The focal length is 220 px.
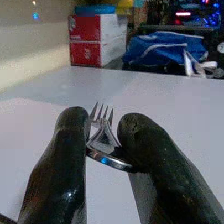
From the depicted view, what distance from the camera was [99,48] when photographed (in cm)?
89.9

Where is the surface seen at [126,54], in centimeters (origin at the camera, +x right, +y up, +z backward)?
(5.9, 24.5, -94.1)

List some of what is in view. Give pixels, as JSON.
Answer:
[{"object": "silver fork", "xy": [101, 125]}]

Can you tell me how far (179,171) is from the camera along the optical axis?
65 millimetres

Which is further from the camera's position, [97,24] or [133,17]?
[133,17]

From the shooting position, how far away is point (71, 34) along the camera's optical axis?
0.914 metres

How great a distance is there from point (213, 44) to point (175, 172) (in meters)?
1.070

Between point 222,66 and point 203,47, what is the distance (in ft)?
0.520

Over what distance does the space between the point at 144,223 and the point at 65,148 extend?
37mm

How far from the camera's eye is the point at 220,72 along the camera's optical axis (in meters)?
1.022

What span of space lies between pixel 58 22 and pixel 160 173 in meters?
0.893

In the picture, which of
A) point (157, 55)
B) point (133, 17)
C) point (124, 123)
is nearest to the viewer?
point (124, 123)

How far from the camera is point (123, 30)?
1.092m

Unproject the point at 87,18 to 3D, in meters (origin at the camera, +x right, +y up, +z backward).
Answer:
(-0.100, 0.377, -0.871)

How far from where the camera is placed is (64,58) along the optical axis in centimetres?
91.9

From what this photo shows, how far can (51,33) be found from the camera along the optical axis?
2.683 ft

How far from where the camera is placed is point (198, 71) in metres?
0.833

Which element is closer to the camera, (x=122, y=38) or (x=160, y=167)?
(x=160, y=167)
